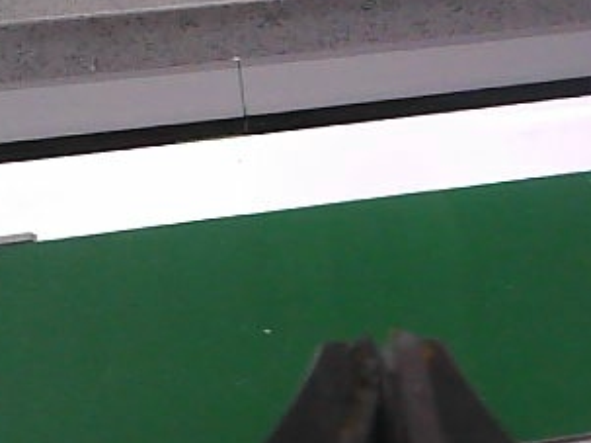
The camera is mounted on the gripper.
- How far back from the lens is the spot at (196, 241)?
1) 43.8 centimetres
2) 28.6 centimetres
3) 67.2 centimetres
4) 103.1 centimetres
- 1
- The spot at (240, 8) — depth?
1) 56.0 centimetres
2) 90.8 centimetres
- 1
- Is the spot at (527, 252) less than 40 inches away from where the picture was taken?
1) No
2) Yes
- 2
